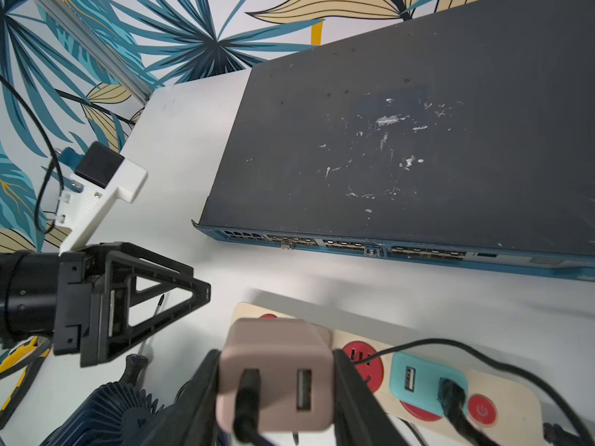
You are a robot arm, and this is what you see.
Quick one: depth of the pink adapter at 274,389 in meters? Round it. Format: JSON
=> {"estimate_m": 0.08}
Quick one: depth of point 459,271 in meters? Round it. Format: JSON
=> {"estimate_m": 0.25}
Quick one: depth of point 93,284 in meters? Round it. Format: JSON
=> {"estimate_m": 0.16}
Quick one: depth of point 204,217 in meters? Round it. Format: JSON
=> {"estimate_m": 0.33}
